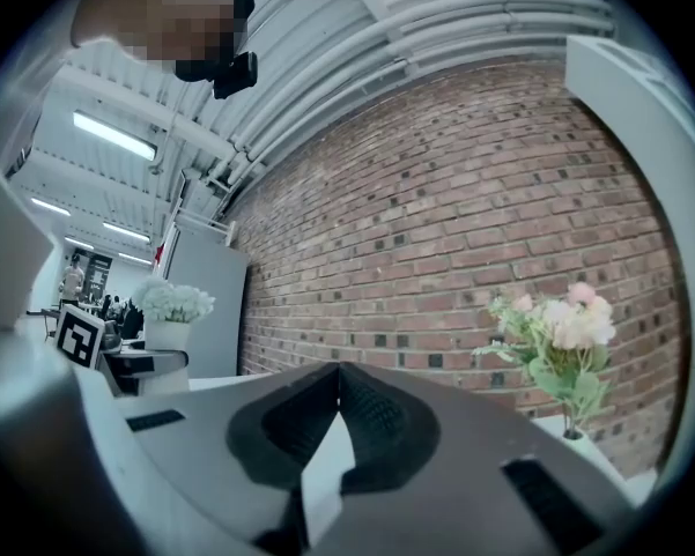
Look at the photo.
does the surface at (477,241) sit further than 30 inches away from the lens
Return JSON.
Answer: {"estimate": false}
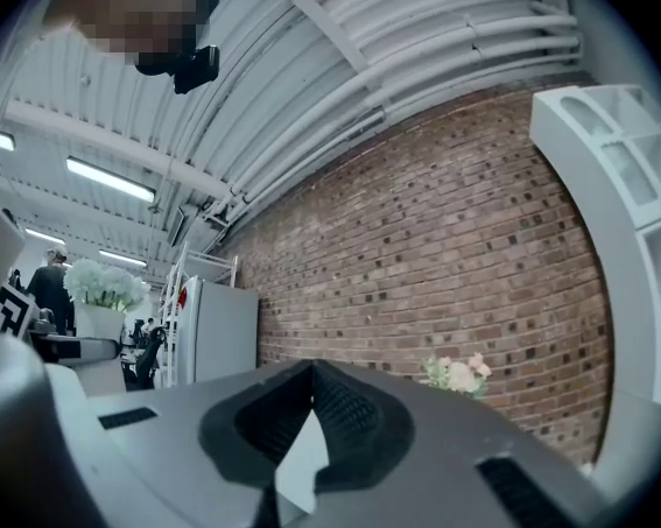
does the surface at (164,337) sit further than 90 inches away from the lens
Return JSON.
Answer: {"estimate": false}
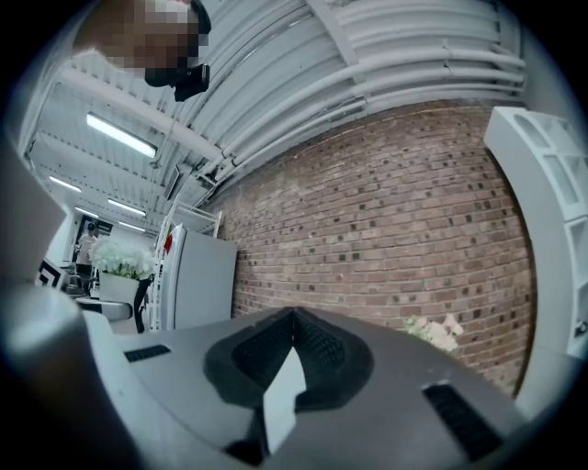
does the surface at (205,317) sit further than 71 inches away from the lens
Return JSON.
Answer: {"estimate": false}
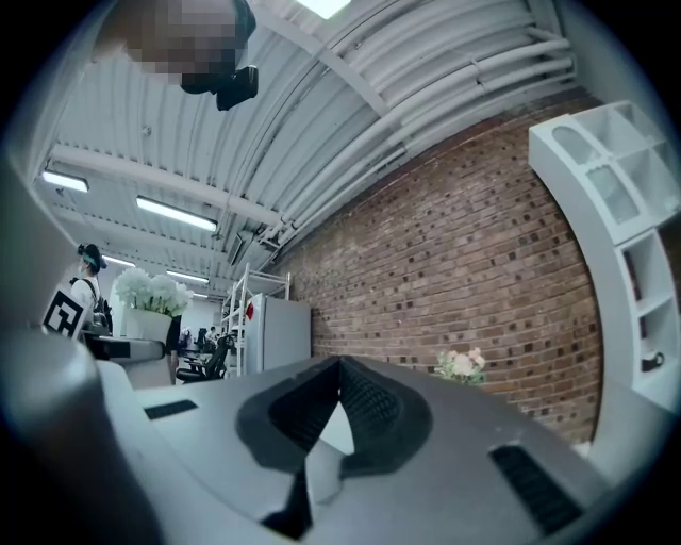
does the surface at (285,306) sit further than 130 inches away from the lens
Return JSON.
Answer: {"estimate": false}
